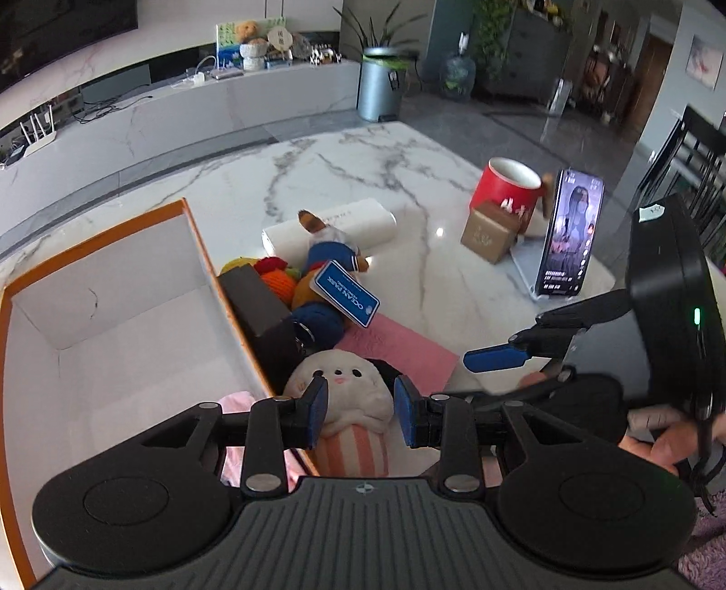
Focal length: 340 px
[request] How much distance separates the camera from the point at 551,47? Answer in centimeters. Tell me briefly.
[reply] Its depth is about 218 cm.
[request] Along the viewing direction, how far away is the point at 231,431? Answer in centimeters. Tell me briefly.
[reply] About 9 cm.
[request] How much distance separates the camera from the point at 309,419? Answer in centimeters. Tell me briefly.
[reply] About 10 cm from the camera.
[request] How far does the point at 249,31 sit from the point at 541,150? Answer in centimeters. Tell me briefly.
[reply] Approximately 193 cm.
[request] Of the point at 559,134 and the point at 541,150, which sits deeper in the scene? Tell me briefly.
[reply] The point at 559,134 lies farther out.
[request] the depth at the point at 567,437? Answer in centimeters. Tell me briefly.
[reply] That's 7 cm.
